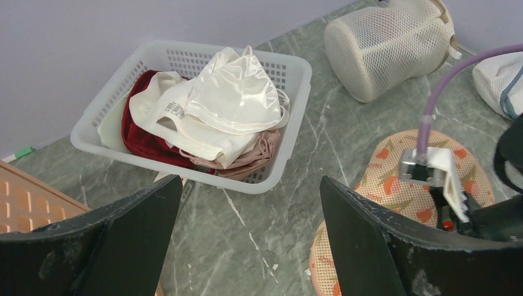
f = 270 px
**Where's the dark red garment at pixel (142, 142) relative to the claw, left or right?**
Left.

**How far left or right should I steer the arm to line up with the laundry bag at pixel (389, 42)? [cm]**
21.0 centimetres to the right.

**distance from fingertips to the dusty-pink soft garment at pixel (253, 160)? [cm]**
Around 26.9 centimetres.

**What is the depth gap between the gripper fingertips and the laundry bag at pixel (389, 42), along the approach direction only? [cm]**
Around 32.3 centimetres.

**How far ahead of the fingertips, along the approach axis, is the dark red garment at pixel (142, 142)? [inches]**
Around 8.8 inches.

